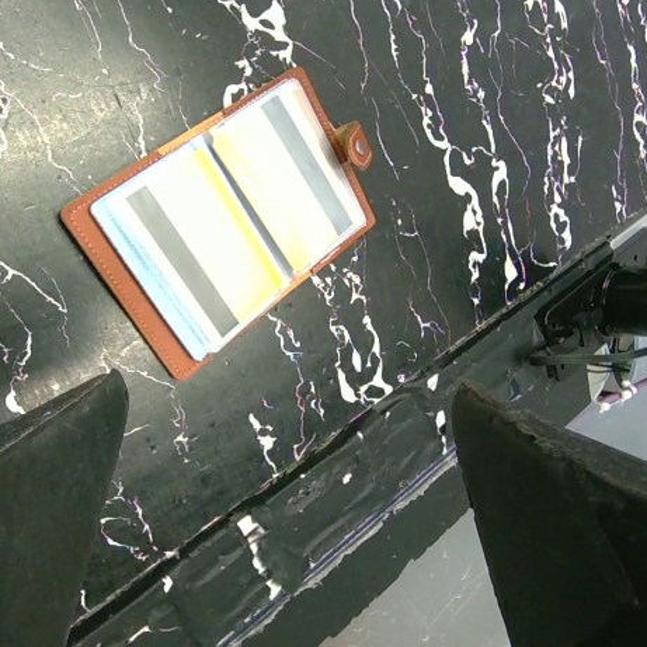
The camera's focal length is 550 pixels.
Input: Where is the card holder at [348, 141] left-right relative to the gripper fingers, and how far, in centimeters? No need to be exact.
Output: 3 centimeters to the right
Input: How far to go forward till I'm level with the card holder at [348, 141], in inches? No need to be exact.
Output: Approximately 7 inches
